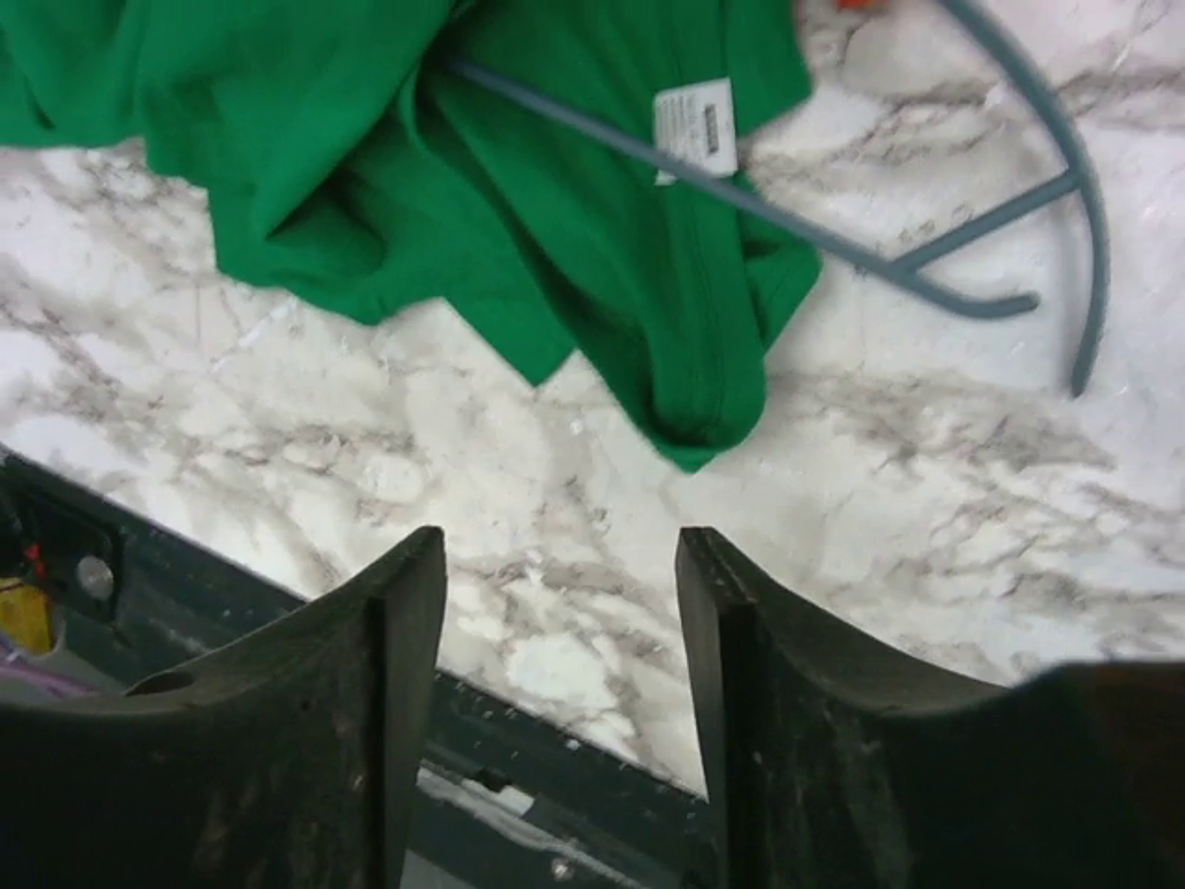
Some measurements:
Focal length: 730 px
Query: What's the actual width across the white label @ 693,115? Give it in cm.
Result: 2.8 cm
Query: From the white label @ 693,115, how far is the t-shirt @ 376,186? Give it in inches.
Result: 5.0 in
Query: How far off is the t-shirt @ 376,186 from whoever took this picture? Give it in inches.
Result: 11.4 in
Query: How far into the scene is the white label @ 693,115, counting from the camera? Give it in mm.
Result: 254 mm
